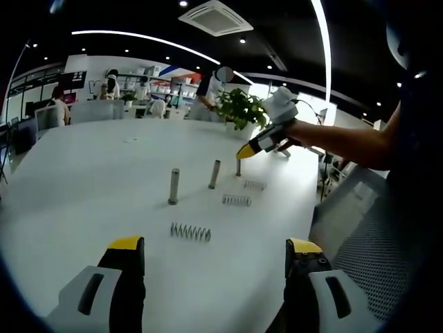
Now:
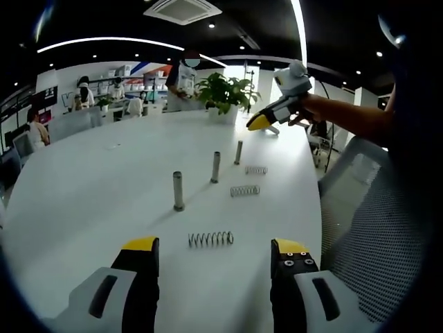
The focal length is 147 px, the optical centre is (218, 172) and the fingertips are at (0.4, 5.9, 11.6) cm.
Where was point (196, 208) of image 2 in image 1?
[188, 205]
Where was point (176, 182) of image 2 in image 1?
[173, 178]
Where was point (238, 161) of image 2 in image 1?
[239, 174]
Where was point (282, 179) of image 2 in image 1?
[277, 197]
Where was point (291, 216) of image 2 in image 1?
[276, 231]
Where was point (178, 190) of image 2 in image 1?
[173, 185]
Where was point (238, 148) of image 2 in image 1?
[238, 161]
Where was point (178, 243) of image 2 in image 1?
[163, 230]
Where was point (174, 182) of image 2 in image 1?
[172, 177]
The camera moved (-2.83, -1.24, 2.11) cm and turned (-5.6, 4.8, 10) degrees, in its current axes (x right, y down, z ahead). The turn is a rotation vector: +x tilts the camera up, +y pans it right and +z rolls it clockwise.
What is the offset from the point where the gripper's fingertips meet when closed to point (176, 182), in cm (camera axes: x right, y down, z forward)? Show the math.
Match in image 1: (173, 178)
Lens distortion: small
Corrected for the turn = (173, 178) rotated by (5.6, -4.8, -10) degrees = (160, 173)
Disparity in x = 160 - 176 = -16 px
Pixels from centre = 160 - 218 = -58 px
Depth = (focal length × move right - pixels from centre × move ahead) / disparity = (147 × (-2.83) - (-58) × 2.11) / (-16) = (-416.01 - (-122.38)) / (-16) = -293.63 / (-16) = 18.4 cm
Right of the camera ≈ -5.4 cm
Down from the camera ≈ 1.4 cm
From the fingertips = (right, down, depth) - fingertips = (-5.4, 1.4, 18.4) - (0.4, 5.9, 11.6) = (-5.8, -4.5, 6.8) cm
Between the fingers? no
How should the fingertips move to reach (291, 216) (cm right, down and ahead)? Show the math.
Match in image 1: (276, 231)
Lens distortion: too large to triangulate
Estimated depth ≈ 20.7 cm
Right of the camera ≈ 11.8 cm
Down from the camera ≈ 7.2 cm
From the fingertips = (right, down, depth) - fingertips = (11.8, 7.2, 20.7) - (0.4, 5.9, 11.6) = (11.4, 1.3, 9.1) cm
Between the fingers? no
